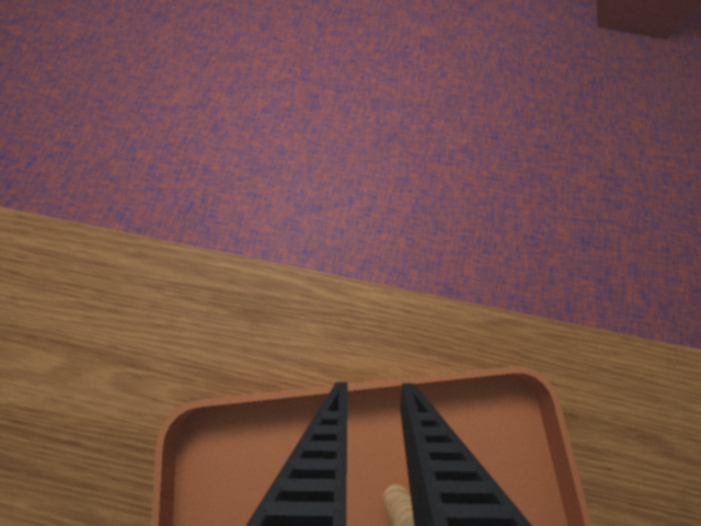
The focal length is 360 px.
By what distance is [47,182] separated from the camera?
44.72 inches

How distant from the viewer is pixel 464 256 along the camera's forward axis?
111.3 centimetres

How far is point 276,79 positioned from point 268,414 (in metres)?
1.324

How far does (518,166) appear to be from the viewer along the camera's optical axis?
4.014 feet

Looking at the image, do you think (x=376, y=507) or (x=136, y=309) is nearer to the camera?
(x=376, y=507)

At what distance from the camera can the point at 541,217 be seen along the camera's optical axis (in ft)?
3.824

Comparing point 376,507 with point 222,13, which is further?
point 222,13

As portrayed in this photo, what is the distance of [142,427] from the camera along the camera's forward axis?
23.6 centimetres

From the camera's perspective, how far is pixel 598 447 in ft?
0.796

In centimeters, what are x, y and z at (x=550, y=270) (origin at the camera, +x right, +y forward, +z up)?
(61.8, 111.0, -2.2)

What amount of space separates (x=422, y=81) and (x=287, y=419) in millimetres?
1364

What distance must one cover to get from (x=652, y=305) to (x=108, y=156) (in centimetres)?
177.0

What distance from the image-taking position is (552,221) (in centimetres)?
116.2

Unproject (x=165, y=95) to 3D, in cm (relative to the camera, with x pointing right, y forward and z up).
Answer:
(-64.6, 125.7, 58.4)

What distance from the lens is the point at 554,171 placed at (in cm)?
122.2

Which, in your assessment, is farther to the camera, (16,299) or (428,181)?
(428,181)

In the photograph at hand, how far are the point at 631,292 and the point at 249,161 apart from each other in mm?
1270
